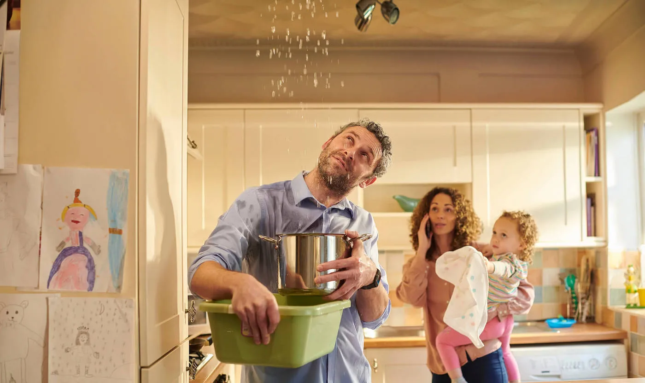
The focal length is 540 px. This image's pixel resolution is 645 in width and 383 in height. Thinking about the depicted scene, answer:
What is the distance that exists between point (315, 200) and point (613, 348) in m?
2.63

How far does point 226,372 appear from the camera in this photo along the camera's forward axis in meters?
2.81

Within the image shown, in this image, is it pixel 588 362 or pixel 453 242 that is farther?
pixel 588 362

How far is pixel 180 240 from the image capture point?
1596 mm

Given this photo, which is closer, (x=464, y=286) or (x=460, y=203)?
(x=464, y=286)

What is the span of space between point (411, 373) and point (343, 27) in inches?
83.0

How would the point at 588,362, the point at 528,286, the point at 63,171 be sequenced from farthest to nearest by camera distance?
the point at 588,362, the point at 528,286, the point at 63,171

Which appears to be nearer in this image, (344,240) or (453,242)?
(344,240)

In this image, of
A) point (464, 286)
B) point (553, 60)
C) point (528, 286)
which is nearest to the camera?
point (464, 286)

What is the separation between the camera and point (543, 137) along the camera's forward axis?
3533mm

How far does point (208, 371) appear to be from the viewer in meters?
2.29

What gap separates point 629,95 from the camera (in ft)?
10.6

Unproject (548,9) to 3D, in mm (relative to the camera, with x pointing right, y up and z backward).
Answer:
(1296, 1043, -3109)

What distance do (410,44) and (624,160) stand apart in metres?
1.61

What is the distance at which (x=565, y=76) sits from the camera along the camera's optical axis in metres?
3.90

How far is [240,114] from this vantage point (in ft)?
11.2

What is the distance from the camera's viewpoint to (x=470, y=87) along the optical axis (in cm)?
381

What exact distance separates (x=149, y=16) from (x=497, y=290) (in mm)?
1983

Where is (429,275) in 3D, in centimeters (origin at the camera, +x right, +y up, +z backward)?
(53, -41, -269)

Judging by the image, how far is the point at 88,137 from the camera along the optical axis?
3.93ft

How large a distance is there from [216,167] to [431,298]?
156 centimetres

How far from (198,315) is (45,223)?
176 cm

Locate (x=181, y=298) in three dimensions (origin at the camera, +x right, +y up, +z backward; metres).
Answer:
(-0.42, -0.32, -1.61)
